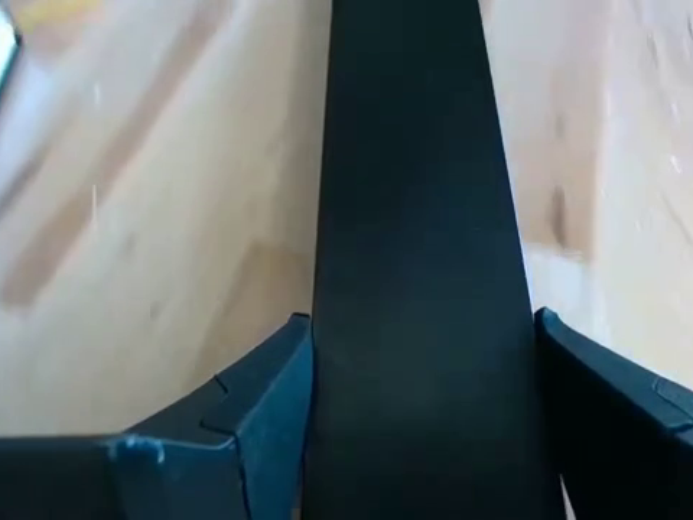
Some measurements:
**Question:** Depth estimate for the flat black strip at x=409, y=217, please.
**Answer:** 4.1 inches

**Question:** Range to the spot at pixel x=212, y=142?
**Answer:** 5.0 inches

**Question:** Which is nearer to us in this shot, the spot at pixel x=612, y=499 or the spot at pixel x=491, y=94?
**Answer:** The spot at pixel x=612, y=499

